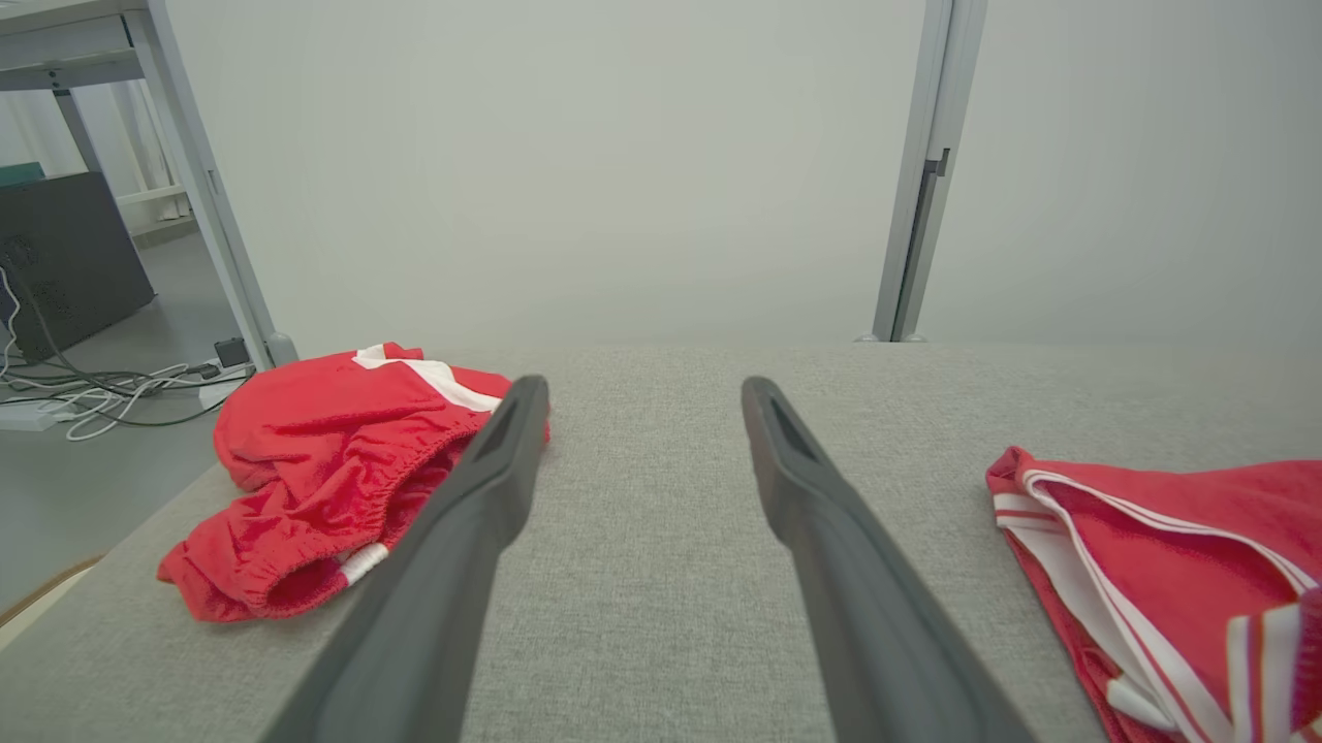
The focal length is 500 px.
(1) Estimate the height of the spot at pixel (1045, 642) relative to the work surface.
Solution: 0.0 inches.
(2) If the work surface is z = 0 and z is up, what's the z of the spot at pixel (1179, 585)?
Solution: 0.9 inches.
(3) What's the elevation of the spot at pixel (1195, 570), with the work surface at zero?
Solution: 0.9 inches.
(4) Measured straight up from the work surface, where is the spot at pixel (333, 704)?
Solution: 5.9 inches.
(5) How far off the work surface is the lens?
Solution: 8.1 inches.
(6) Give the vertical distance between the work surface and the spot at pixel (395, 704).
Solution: 5.9 inches.
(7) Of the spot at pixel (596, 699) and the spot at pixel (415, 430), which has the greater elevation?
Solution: The spot at pixel (415, 430).
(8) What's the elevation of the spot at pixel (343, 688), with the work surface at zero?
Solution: 5.9 inches.
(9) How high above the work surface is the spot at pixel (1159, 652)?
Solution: 0.8 inches.
